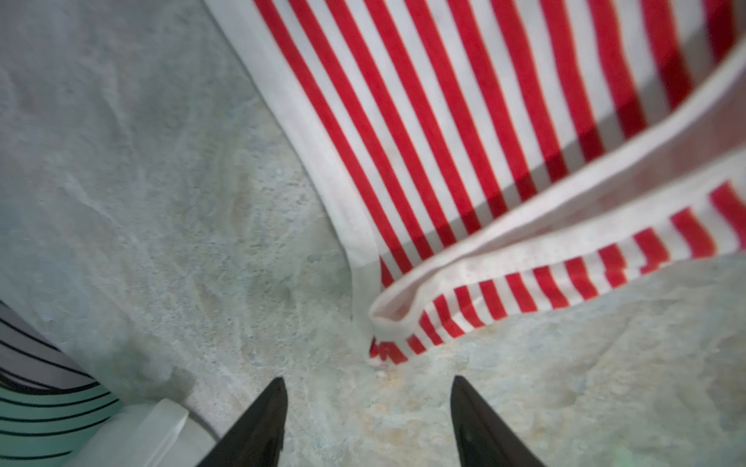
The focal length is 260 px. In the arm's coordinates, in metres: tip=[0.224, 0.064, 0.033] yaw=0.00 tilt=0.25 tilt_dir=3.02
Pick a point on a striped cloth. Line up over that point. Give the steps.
Striped cloth: at (441, 106)
Spot straight below the gripper: (379, 336)
Error right in the picture ≈ 0.017 m
Error up in the picture ≈ 0.087 m
Picture right, in the arm's axes = (cos(yaw), sin(yaw)) = (cos(0.00), sin(0.00)) = (1.000, 0.000)
Picture up, in the arm's axes = (-sin(yaw), cos(yaw)) = (0.000, 1.000)
Move = error right × picture right + error up × picture up = 0.017 × (1.000, 0.000) + 0.087 × (0.000, 1.000) = (0.017, 0.087) m
Goal = tip + move = (0.224, 0.064) + (0.017, 0.087) = (0.241, 0.151) m
Distance to move = √(0.017² + 0.087²) = 0.089 m
Lined up to begin with (within 0.02 m)? 0.089 ≥ 0.02, so no
